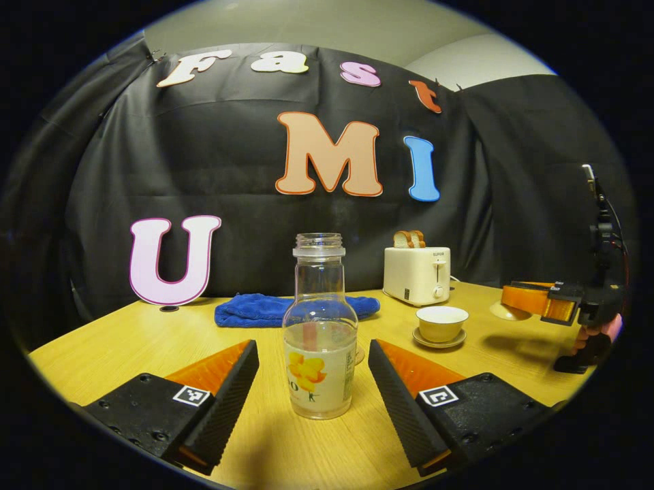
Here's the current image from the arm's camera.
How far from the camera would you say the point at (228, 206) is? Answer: 22 inches.
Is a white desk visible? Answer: No.
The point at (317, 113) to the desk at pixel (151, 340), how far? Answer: 32 inches.
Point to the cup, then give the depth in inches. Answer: (441, 324), 9 inches
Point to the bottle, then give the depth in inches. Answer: (320, 333), 5 inches
